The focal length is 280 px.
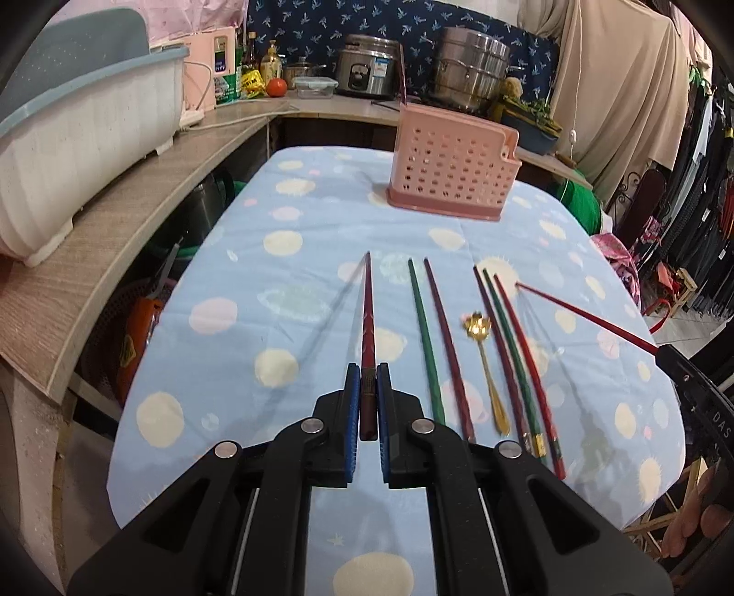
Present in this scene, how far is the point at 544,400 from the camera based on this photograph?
0.209 meters

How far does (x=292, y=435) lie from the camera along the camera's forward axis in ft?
0.223

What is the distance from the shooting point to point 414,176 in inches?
14.04

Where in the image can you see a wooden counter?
[92, 256]

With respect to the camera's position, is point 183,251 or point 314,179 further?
point 183,251

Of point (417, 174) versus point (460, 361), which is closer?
point (460, 361)

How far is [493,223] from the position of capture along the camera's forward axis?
399 millimetres

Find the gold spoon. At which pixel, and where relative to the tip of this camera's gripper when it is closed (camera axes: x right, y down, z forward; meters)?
(486, 366), offset (0.106, 0.028, 0.102)

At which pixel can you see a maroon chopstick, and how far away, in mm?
(447, 339), 244 mm

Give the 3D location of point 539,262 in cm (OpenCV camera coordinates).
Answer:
(24.5, -4.9, 34.7)

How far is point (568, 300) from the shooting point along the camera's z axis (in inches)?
11.99

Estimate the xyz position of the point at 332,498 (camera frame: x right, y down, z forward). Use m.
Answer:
(-0.023, 0.132, 0.150)

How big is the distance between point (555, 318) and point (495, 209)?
20.0 cm

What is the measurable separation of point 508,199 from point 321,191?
35.6 cm

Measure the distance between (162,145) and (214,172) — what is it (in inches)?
9.48

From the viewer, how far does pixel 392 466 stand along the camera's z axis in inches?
2.45

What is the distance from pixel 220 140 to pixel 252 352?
0.371 meters

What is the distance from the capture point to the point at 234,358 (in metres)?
0.208

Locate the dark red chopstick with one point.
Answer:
[367, 321]

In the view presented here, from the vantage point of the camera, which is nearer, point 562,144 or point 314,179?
point 314,179

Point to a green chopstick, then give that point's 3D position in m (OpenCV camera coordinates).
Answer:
[424, 330], at (0.050, 0.030, 0.248)

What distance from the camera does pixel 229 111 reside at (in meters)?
0.523
